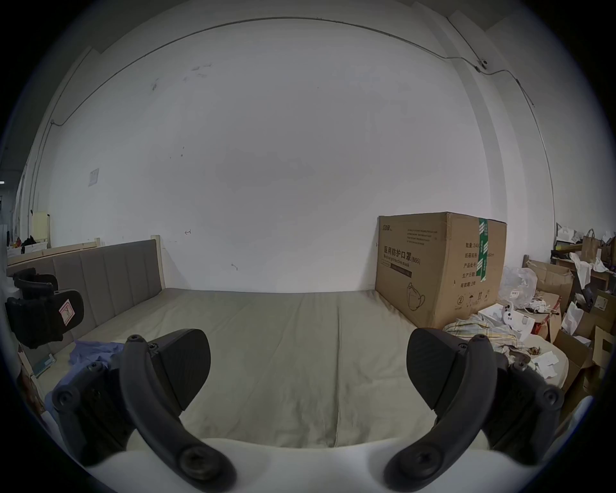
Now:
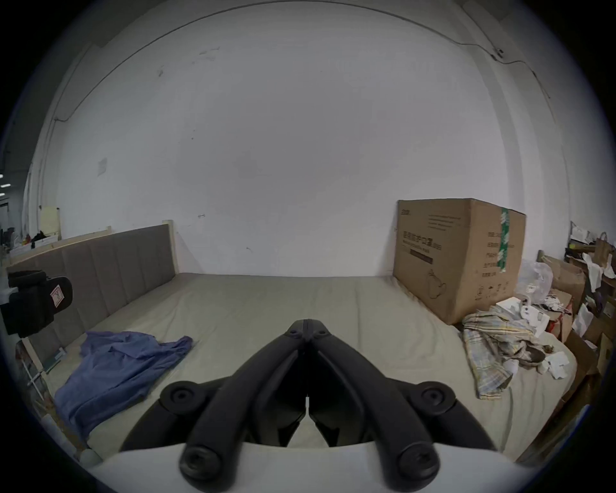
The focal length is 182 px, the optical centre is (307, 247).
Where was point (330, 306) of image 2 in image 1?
[311, 321]
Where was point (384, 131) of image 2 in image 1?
[365, 149]
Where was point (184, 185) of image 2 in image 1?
[171, 201]
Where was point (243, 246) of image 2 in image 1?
[227, 262]
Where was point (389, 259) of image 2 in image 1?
[370, 273]
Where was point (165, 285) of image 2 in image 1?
[152, 299]
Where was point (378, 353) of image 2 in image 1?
[356, 365]
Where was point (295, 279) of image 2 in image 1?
[279, 295]
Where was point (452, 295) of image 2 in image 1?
[431, 307]
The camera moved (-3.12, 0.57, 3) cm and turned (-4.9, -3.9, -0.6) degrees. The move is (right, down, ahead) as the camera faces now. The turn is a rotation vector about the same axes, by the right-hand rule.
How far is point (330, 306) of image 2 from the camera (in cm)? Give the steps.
Match in image 1: (311, 321)
Lens distortion: small
Corrected for the turn = (311, 321) rotated by (4.9, 3.9, 0.6) degrees = (322, 304)
Disparity in x = 322 - 330 = -8 px, too small to triangulate
Depth: about 75.8 cm
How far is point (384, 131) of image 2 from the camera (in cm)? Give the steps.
Match in image 1: (365, 149)
Lens distortion: too large to triangulate
Depth: about 94.7 cm
